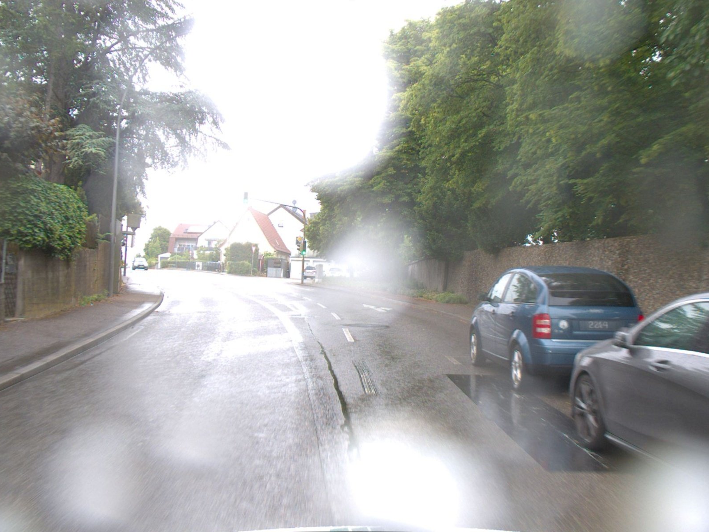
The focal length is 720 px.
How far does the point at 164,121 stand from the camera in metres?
28.0

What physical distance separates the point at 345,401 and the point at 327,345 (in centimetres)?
533

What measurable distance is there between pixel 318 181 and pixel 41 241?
94.1 ft

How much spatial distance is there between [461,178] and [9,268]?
18617 mm

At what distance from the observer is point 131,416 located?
713 cm

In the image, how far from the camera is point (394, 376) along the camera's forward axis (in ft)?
32.6

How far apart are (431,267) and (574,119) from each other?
28.4 metres

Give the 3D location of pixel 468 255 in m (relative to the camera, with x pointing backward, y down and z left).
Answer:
(-32.99, -0.48, -5.23)

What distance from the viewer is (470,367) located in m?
11.1

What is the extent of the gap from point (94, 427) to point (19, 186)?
422 inches

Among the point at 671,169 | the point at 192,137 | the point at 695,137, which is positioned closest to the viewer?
the point at 695,137

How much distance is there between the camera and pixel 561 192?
1913 cm

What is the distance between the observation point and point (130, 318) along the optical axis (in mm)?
17695

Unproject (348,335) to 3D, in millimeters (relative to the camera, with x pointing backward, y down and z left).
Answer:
(-15564, 1444, 141)

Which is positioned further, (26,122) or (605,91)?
(26,122)

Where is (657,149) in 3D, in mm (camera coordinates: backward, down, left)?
(-11479, -1775, -4845)

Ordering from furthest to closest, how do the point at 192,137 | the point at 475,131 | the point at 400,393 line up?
the point at 192,137, the point at 475,131, the point at 400,393

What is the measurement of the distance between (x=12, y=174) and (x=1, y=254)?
8.51ft

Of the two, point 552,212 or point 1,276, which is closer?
point 1,276

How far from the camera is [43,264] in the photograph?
16920 mm

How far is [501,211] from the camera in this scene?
26123 mm

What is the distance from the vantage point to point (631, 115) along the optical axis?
1316 cm

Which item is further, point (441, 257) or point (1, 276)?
point (441, 257)
